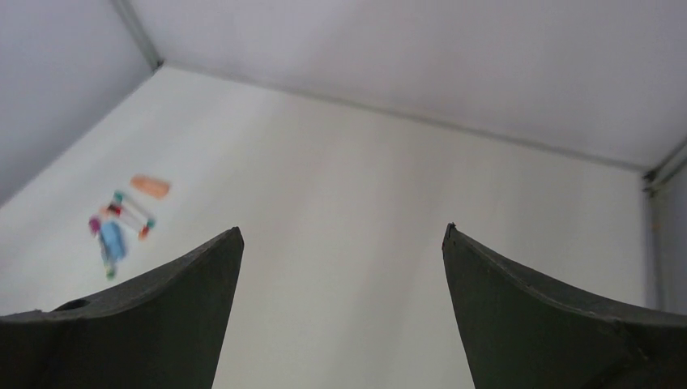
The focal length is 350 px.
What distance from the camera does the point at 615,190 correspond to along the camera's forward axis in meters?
0.589

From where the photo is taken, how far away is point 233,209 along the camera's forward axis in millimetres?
631

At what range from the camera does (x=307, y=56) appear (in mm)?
743

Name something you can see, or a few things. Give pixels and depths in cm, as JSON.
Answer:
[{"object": "short salmon-orange plastic cap", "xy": [151, 186], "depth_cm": 67.5}, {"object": "slim white pens", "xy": [130, 214], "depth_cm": 64.0}, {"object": "small magenta cap", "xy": [95, 224], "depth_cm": 63.4}, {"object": "light blue cap", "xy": [113, 241], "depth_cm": 60.2}]

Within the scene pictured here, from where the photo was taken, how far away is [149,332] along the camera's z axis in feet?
0.253

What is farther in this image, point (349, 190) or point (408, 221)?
point (349, 190)

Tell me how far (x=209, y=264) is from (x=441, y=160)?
59.6 centimetres

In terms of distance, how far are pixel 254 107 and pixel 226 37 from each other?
0.578 ft

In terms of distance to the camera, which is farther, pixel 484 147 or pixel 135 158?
pixel 135 158

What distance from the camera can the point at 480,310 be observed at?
0.351ft

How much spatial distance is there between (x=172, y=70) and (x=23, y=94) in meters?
0.312

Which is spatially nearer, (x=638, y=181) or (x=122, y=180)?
(x=638, y=181)

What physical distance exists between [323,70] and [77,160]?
0.562m

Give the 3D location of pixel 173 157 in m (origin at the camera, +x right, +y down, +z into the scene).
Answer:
(-0.357, -0.077, 0.720)

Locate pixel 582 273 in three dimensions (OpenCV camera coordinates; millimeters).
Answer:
(350, 117, 512)

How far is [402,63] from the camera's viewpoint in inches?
26.20

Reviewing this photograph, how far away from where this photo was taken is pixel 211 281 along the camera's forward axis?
11.2 centimetres

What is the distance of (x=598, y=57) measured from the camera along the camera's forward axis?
52.1 cm
